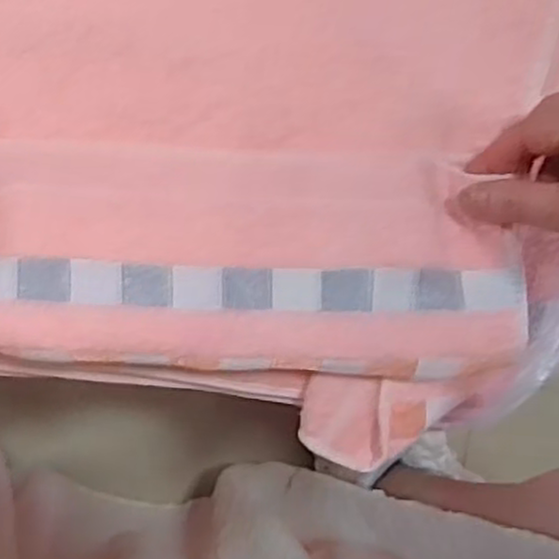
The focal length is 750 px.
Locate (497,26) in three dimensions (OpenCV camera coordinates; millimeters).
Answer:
(108, -127, 416)

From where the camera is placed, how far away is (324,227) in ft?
1.268

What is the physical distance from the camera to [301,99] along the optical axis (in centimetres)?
39.4

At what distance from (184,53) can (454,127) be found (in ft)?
0.466

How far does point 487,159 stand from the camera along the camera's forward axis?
38.8 centimetres

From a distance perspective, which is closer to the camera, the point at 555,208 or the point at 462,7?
the point at 555,208

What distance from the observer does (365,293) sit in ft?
1.252

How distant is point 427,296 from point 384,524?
0.889 ft

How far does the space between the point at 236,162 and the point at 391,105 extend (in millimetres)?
84

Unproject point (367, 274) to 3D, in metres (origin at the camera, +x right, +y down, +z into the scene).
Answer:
(0.042, -0.002, 0.382)

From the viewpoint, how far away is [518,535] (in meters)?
0.457

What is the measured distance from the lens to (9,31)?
0.349 meters

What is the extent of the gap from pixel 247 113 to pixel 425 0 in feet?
0.344

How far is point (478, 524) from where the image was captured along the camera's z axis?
489 mm

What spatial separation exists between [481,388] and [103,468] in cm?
43.9

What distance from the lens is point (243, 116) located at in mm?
384

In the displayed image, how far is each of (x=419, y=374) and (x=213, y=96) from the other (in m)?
0.174

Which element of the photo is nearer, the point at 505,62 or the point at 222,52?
the point at 222,52

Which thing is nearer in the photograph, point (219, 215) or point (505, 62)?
point (219, 215)

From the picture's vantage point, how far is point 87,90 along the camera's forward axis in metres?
0.361

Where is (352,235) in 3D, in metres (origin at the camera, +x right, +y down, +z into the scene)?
(0.035, -0.021, 0.388)
